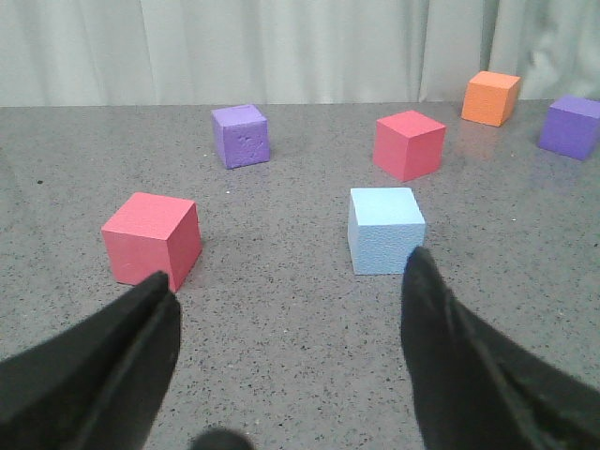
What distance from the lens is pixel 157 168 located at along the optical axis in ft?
1.96

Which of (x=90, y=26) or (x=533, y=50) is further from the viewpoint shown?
(x=533, y=50)

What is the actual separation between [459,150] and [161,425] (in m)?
0.50

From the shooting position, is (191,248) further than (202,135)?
No

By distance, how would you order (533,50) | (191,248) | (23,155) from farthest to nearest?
(533,50), (23,155), (191,248)

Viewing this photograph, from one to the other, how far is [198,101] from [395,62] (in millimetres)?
332

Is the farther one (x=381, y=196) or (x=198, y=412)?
(x=381, y=196)

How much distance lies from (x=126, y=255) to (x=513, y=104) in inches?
24.18

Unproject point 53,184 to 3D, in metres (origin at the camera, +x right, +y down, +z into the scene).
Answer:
(-0.301, -0.024, 0.565)

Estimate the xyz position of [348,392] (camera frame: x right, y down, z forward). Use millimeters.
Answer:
(34, 134, 328)

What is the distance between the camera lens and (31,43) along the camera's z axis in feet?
2.36

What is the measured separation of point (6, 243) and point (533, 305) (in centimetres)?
50.6

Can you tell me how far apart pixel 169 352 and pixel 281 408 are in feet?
0.78

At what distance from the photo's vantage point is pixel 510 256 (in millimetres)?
450

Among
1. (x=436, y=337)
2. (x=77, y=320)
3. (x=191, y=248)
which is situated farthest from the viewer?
(x=191, y=248)

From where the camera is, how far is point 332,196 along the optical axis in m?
0.54

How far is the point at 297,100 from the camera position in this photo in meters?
0.78

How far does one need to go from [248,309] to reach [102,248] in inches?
6.87

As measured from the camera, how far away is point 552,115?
61.1 centimetres

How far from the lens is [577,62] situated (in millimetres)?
761

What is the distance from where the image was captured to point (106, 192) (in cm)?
54.8

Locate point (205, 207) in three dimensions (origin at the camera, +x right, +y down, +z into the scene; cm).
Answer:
(-10.8, 0.4, 52.1)

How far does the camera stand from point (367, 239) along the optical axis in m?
0.41
